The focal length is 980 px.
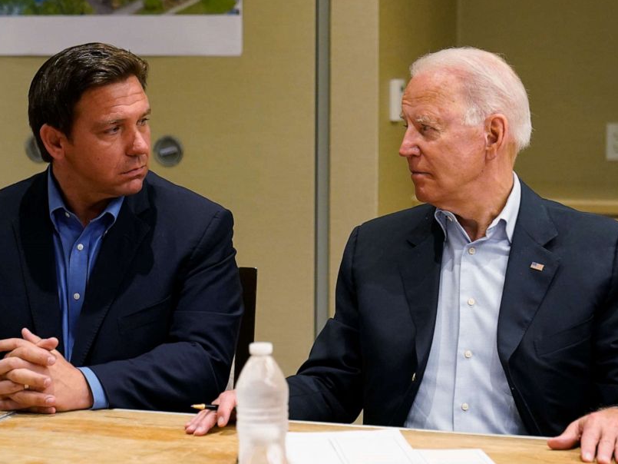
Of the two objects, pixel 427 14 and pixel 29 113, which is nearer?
pixel 29 113

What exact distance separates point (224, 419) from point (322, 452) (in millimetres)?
250

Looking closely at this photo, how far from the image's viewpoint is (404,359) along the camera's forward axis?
193cm

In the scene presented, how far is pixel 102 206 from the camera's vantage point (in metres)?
2.20

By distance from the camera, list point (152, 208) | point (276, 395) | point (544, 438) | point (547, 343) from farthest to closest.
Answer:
point (152, 208)
point (547, 343)
point (544, 438)
point (276, 395)

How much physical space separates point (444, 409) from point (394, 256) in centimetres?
34

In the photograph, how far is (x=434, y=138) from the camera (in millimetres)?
2009

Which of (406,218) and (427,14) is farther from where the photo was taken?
(427,14)

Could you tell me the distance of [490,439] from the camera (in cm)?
157

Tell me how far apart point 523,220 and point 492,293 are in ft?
0.53

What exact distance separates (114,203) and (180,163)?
1.08 metres

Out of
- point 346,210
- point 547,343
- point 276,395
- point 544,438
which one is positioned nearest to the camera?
point 276,395

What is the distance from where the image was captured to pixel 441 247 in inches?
79.1

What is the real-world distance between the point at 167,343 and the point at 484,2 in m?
2.33

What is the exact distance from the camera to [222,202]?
3.24m

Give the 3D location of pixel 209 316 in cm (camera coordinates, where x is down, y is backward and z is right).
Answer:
(18, -210, -21)

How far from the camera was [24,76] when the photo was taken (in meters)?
3.27

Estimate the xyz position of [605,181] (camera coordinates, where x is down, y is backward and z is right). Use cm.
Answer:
(-19, -379, 114)

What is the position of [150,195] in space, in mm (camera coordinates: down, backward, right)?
(-83, -2233, -362)

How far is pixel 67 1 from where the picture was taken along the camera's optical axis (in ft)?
10.4

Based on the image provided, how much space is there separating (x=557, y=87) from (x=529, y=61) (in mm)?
150

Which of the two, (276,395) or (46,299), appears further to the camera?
(46,299)

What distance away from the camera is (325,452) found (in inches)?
55.8
